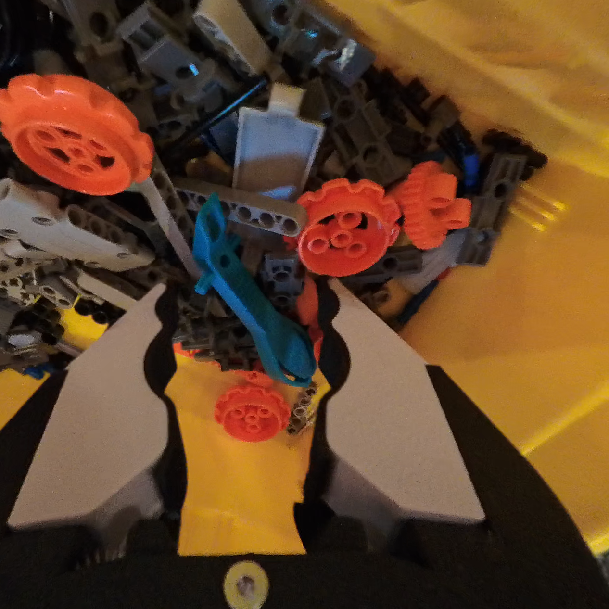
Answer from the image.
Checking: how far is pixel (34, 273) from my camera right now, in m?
Approximately 0.148 m

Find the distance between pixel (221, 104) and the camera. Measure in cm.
Approximately 11.1 cm

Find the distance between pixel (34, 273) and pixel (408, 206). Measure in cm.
Approximately 14.8 cm

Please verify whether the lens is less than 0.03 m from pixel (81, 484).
Nope

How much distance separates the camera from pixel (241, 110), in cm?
Approximately 10.8 cm

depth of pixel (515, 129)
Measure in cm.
Approximately 13.1 cm

